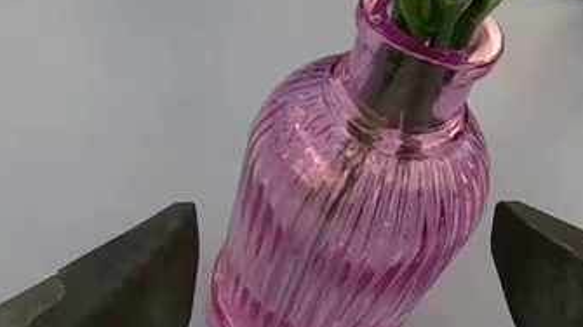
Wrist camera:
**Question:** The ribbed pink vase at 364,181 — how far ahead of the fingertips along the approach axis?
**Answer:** 1cm or so.

